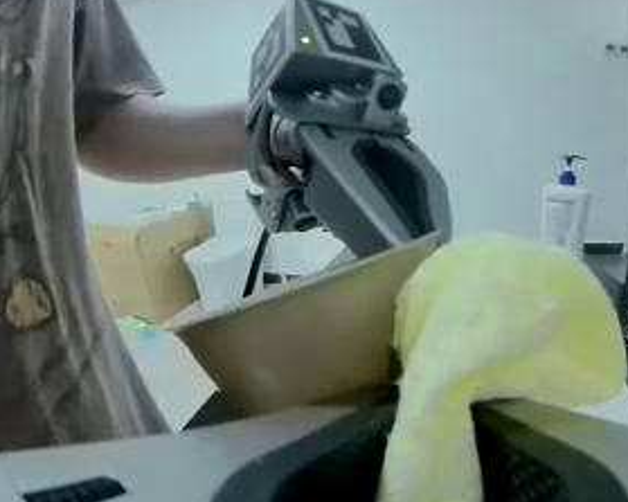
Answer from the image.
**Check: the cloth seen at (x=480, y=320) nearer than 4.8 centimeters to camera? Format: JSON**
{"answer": false}

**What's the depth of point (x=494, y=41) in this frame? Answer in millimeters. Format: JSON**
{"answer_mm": 1691}

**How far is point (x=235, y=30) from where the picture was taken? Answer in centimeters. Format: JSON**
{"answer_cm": 230.0}

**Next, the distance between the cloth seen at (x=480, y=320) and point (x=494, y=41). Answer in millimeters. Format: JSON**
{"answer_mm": 2341}

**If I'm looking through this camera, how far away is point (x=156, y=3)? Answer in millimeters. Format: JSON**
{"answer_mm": 2472}

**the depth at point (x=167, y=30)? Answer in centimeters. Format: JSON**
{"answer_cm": 250.6}

